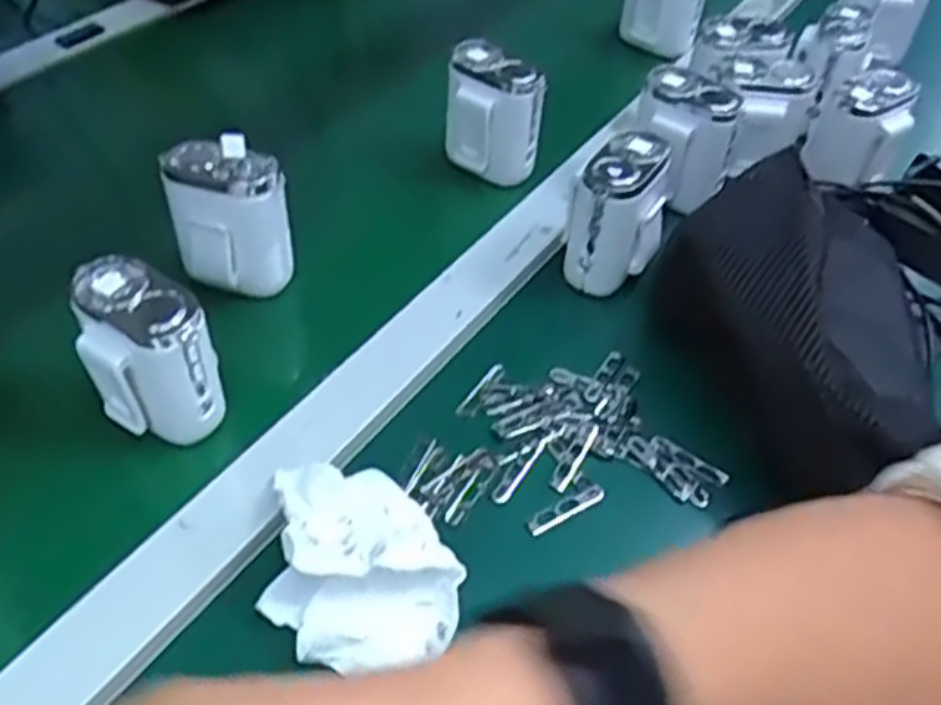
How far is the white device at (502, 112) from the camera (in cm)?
60.2
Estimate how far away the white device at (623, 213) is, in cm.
52.6
